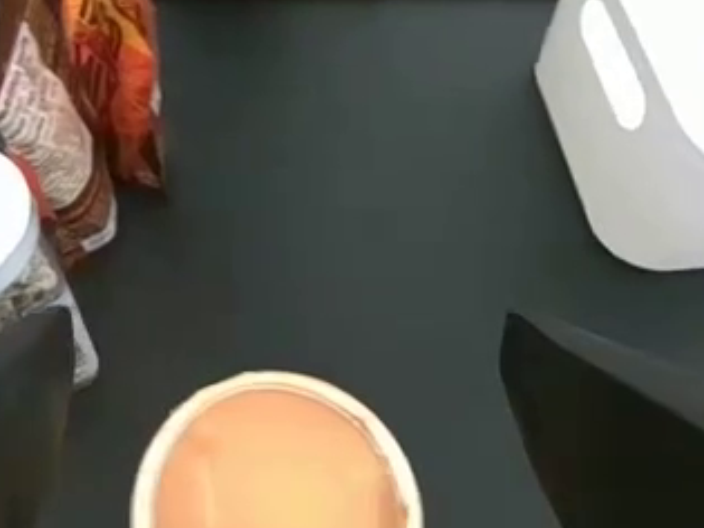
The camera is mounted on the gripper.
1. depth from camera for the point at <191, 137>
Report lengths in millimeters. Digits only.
321
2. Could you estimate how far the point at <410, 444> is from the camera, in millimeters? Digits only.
274
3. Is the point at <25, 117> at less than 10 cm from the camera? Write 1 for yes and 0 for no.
0
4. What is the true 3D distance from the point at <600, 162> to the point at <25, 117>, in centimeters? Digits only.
22.3
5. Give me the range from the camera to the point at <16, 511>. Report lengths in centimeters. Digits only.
8.3
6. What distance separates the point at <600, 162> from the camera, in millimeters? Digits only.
311
